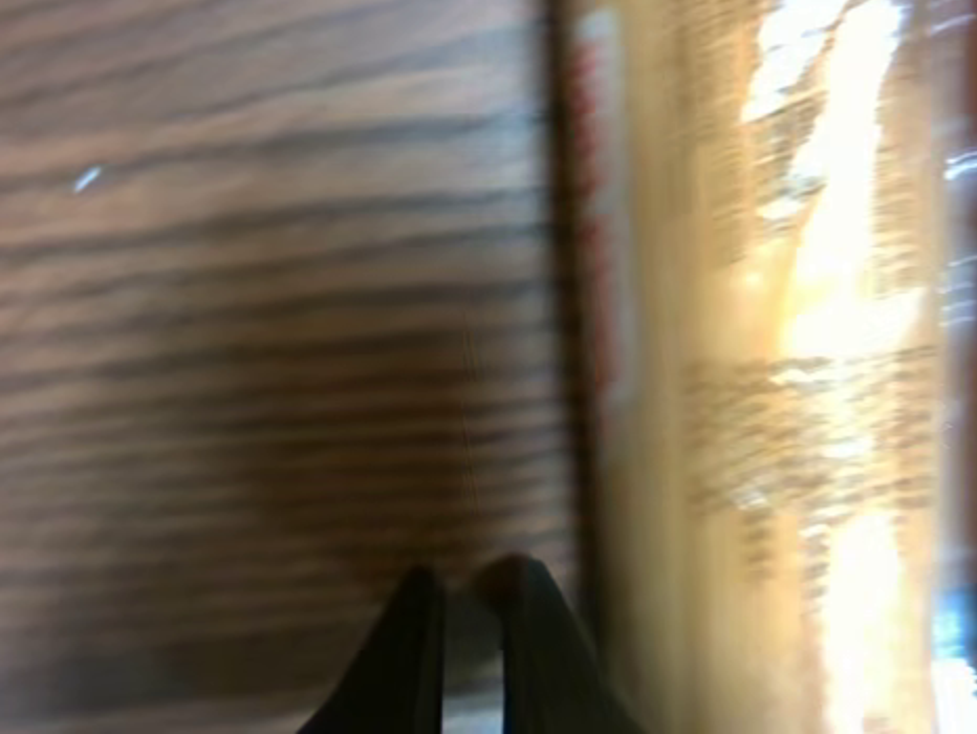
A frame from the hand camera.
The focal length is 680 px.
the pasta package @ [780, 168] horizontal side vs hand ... right
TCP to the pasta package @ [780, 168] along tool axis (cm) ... 0.6
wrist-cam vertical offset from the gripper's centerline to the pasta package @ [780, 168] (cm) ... up: 5.8
